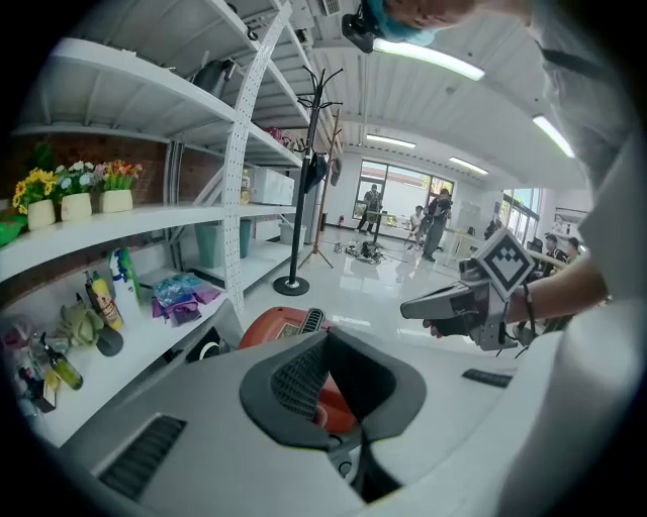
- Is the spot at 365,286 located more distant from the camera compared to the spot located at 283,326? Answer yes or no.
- Yes.
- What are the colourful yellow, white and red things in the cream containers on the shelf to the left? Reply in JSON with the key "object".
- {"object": "potted flowers"}
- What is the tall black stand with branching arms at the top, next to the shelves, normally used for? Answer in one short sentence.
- It is normally used for hanging up coats, hats and bags.
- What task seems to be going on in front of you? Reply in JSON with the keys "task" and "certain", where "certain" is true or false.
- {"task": "handling or reaching for the red-orange object beside the shelves with hand-held grippers", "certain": false}
